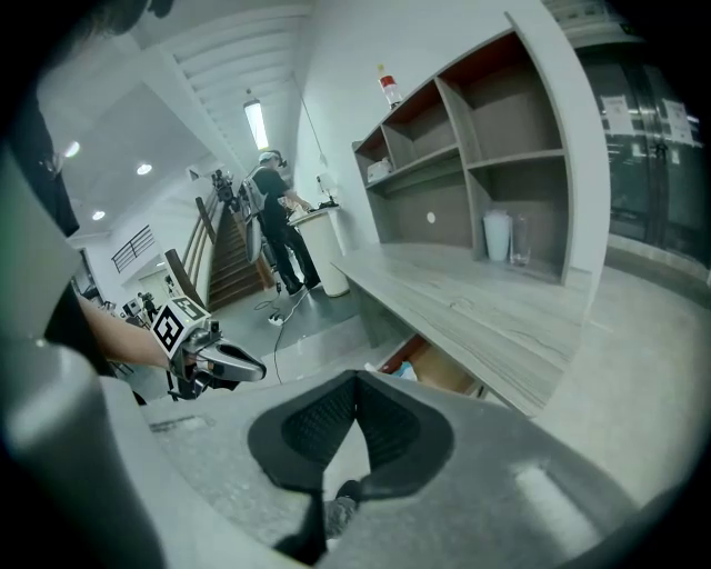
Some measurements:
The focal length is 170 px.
From the lens, point 303,328 is about 124 centimeters away.
The distance from the camera to point 236,335 is 143 centimeters.
Point 391,190 and point 333,173 are 100 centimeters apart.
